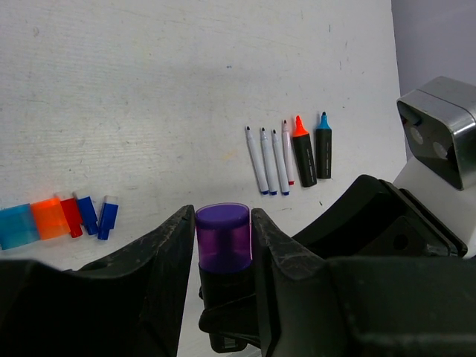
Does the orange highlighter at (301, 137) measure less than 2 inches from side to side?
yes

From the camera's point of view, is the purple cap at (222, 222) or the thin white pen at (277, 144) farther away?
the thin white pen

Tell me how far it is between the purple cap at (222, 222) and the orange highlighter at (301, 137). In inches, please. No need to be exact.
roughly 11 inches

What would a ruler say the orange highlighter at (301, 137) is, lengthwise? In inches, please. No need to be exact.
roughly 4 inches

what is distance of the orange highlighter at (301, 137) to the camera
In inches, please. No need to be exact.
roughly 16 inches

